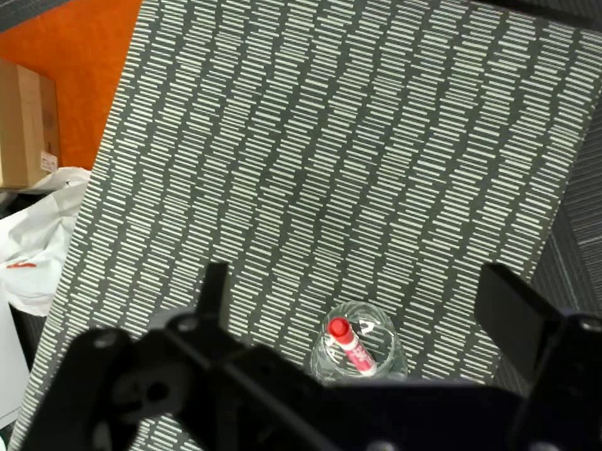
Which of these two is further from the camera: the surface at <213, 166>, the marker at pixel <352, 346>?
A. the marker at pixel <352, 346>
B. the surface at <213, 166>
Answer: B. the surface at <213, 166>
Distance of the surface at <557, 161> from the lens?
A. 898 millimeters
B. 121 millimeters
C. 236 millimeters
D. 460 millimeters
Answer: D. 460 millimeters
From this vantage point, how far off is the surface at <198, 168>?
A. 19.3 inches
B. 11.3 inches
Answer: A. 19.3 inches
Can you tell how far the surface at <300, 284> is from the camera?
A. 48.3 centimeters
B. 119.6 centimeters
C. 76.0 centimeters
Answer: A. 48.3 centimeters
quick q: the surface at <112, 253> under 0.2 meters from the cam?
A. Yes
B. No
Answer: B. No
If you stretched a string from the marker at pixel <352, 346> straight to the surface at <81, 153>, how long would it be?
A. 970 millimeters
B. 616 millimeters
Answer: A. 970 millimeters
